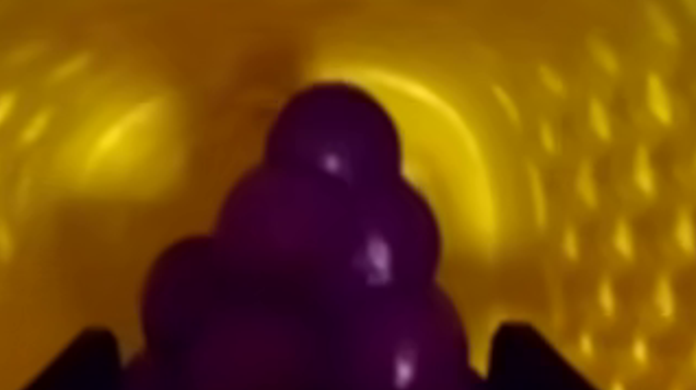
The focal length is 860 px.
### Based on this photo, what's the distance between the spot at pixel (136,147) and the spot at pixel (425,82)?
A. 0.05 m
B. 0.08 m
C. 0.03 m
B.

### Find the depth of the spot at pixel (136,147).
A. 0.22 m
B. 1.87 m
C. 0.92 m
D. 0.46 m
A.

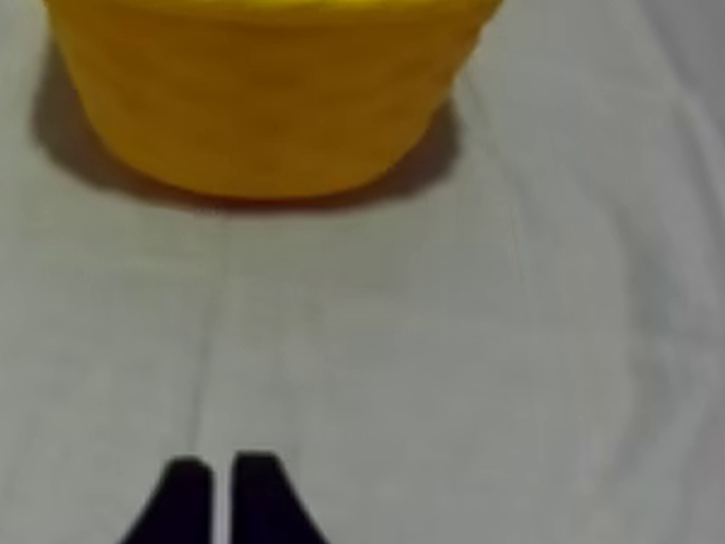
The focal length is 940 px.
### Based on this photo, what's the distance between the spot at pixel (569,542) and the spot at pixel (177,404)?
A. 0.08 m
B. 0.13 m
B.

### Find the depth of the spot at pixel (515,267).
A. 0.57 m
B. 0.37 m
B.

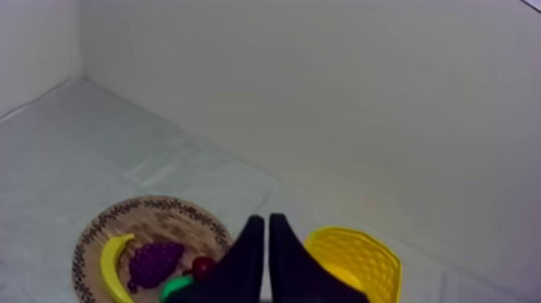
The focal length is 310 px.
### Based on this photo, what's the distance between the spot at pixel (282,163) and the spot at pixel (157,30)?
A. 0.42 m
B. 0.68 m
A.

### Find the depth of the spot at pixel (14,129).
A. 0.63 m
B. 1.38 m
A.

